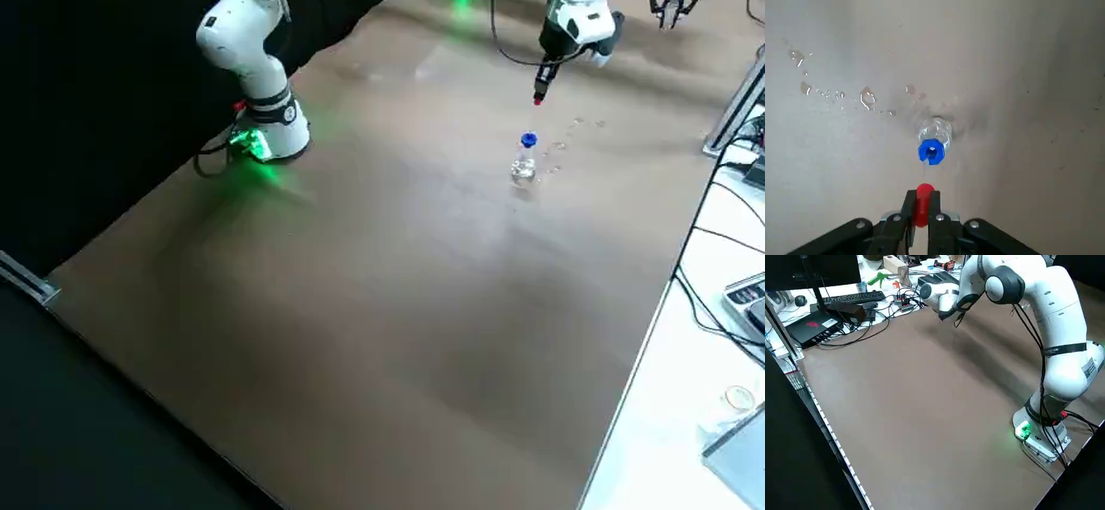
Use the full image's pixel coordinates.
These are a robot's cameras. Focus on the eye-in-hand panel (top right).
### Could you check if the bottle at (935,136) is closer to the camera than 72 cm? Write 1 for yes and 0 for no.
1

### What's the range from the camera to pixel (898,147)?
38.8 cm.

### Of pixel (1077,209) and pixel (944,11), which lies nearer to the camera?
Pixel (944,11).

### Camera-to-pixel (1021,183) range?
38.7 cm.

